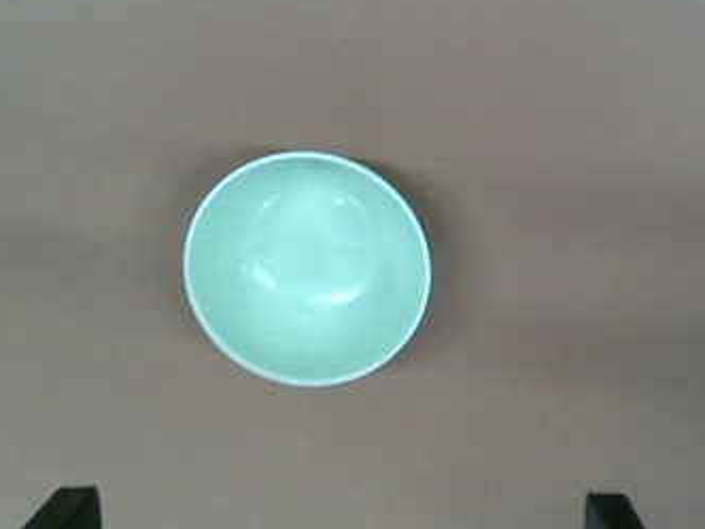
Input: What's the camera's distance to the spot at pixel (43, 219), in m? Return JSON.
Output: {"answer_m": 0.516}
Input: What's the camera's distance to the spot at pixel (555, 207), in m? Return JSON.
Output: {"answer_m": 0.483}
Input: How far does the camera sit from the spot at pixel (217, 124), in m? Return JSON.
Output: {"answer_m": 0.486}
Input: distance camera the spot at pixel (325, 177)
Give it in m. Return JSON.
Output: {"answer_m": 0.483}
